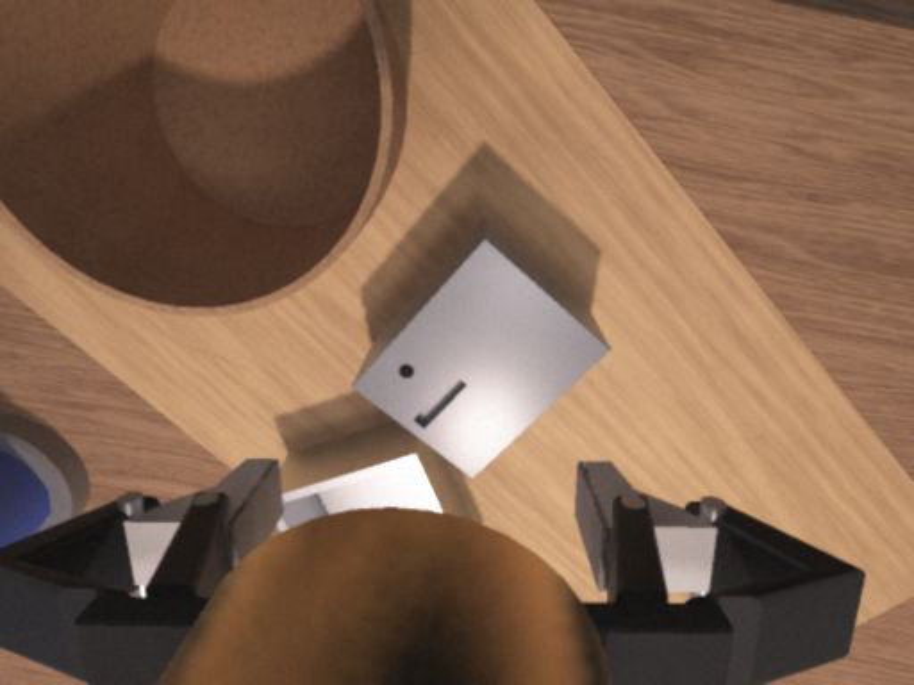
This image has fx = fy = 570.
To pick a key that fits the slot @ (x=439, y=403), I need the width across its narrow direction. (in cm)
roughly 0.7 cm
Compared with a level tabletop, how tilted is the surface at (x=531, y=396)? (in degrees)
roughly 0°
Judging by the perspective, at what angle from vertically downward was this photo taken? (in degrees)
roughly 22°
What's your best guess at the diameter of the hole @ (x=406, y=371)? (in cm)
roughly 0.8 cm
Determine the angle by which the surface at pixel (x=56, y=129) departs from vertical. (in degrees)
roughly 4°
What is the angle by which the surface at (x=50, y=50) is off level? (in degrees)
roughly 85°
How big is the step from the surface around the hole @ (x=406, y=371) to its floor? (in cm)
roughly 1.1 cm
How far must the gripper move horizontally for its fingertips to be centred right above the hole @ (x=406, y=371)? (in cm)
roughly 4.3 cm
